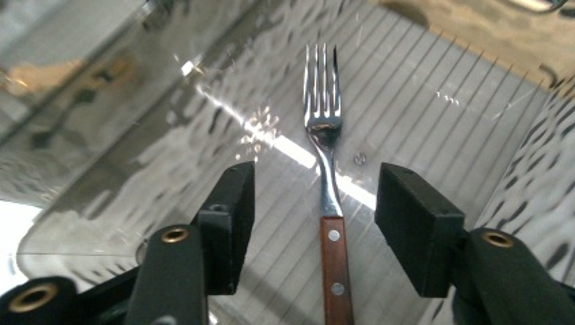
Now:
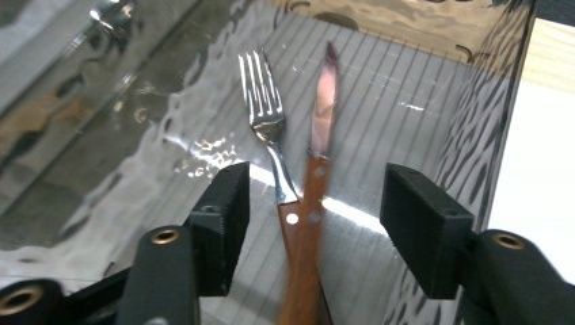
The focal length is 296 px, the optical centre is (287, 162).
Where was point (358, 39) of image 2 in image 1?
[430, 40]
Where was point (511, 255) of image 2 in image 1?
on the gripper
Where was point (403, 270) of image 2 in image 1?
hidden
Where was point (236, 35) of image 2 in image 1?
[297, 15]
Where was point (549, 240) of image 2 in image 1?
out of view
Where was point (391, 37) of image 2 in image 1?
[467, 43]
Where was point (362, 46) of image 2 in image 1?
[433, 49]
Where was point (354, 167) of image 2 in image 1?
hidden
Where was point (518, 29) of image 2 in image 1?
out of view
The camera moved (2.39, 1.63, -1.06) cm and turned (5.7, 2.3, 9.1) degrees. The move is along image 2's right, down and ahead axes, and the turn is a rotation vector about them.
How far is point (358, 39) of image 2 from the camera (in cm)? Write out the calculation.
Match in image 1: (430, 40)
Lens distortion: small
With the camera's turn undone = (430, 40) rotated by (-5.7, -2.3, -9.1) degrees = (393, 56)
Parallax in x = 393 - 358 = 35 px
Pixels from centre = 393 - 287 = 106 px
Depth = (focal length × move right - pixels from centre × move ahead) / parallax = (296 × 2.39 - 106 × (-1.06)) / 35 = (707.44 - (-112.36)) / 35 = 819.8 / 35 = 23.4 cm
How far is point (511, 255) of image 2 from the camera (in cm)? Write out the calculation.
Match in image 1: it moves with the camera, so can't triangulate
Estimated depth ≈ 6.0 cm
